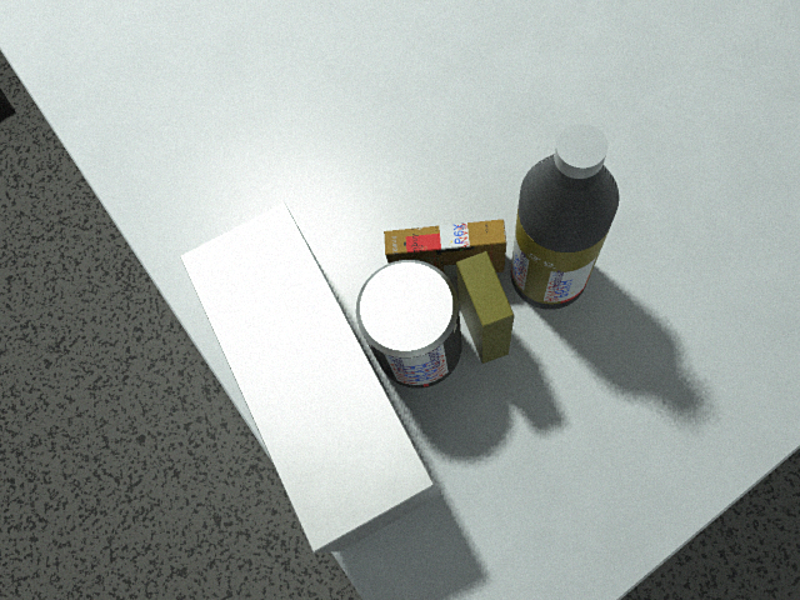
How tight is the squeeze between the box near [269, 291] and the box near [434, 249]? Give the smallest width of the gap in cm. 5
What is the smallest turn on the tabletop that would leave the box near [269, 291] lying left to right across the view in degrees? 62
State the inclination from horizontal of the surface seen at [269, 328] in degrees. 0
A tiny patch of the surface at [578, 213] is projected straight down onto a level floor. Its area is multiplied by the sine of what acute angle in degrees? 26
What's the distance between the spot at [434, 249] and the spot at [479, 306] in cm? 9
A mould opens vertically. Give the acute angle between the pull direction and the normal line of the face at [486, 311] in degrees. 1
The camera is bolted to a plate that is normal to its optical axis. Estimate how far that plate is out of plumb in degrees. 70
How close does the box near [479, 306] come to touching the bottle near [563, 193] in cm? 3
